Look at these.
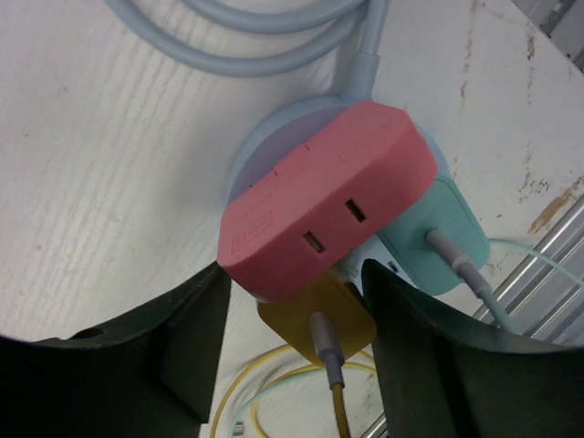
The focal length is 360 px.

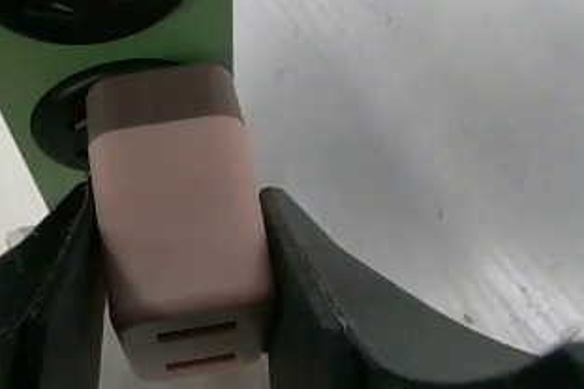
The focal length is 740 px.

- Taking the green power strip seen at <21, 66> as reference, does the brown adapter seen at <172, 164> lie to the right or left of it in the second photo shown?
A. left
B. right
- B
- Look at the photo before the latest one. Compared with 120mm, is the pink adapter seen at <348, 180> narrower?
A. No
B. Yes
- B
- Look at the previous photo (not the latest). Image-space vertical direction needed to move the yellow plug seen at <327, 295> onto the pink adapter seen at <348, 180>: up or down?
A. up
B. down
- A
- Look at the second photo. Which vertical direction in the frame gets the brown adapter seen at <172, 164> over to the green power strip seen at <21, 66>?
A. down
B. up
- B
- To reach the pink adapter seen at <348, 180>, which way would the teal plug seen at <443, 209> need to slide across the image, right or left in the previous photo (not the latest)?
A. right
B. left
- B
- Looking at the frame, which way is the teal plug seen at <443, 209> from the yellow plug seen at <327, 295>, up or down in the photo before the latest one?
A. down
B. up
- B
